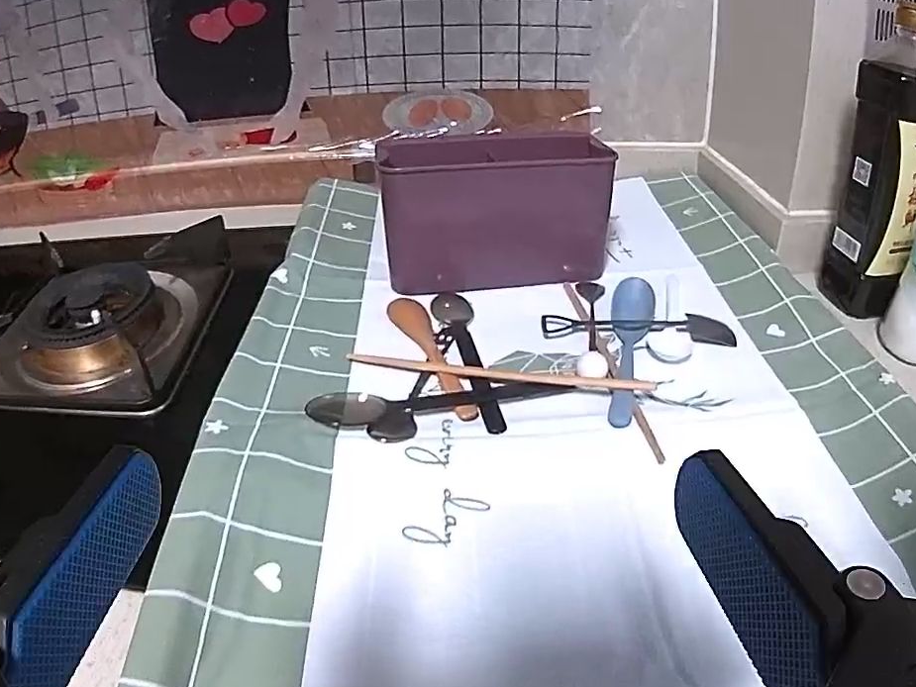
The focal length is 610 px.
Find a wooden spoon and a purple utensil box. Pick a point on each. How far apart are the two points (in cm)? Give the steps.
Wooden spoon: pixel (410, 318), depth ≈ 45.8 cm
Purple utensil box: pixel (487, 211), depth ≈ 45.9 cm
Gap in the image plane ≈ 10.0 cm
Depth gap = 45.9 - 45.8 = 0.1 cm
Distance = √(gap in the image plane² + depth gap²) = √(10.0² + 0.1²) = 10.0 cm
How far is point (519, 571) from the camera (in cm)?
26.2
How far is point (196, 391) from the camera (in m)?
0.39
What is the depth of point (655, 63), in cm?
60.8
